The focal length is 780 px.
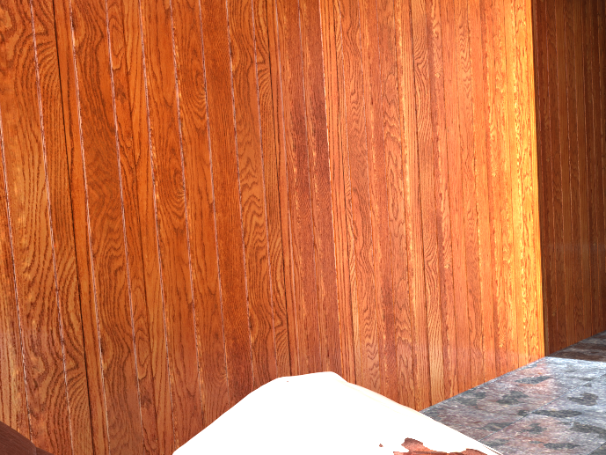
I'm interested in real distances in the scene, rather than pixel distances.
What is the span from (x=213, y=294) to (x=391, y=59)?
4.43 feet

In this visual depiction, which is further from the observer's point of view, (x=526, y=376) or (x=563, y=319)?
(x=563, y=319)

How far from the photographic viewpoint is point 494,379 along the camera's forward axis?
3841 mm

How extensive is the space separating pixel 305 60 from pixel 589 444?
172 centimetres

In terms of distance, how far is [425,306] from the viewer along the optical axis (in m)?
3.42

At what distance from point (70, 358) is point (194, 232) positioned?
1.87 ft

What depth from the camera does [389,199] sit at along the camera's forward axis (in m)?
3.23

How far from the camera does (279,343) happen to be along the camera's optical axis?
272 centimetres

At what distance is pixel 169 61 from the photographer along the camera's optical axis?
7.83 ft

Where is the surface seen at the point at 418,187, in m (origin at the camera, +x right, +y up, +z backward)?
(0.49, 0.17, -3.39)

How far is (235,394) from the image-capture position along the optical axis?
2.56 metres

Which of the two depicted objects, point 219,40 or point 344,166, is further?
point 344,166

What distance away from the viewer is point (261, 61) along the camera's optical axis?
2689mm

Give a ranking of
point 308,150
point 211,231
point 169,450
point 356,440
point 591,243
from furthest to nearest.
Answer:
point 591,243, point 308,150, point 211,231, point 169,450, point 356,440

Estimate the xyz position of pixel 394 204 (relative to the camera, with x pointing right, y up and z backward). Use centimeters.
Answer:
(38, 9, -326)

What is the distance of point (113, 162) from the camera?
7.30ft

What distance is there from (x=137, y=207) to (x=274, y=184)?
0.59 m

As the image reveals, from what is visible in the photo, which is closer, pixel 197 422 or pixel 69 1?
pixel 69 1

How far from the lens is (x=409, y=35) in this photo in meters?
3.36

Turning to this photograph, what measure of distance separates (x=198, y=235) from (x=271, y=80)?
25.0 inches

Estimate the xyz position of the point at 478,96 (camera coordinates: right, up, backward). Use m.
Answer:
(0.83, 0.62, -3.78)

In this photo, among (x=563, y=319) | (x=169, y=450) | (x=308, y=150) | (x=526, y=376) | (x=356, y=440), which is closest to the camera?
(x=356, y=440)

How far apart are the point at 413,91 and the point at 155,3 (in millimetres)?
1375
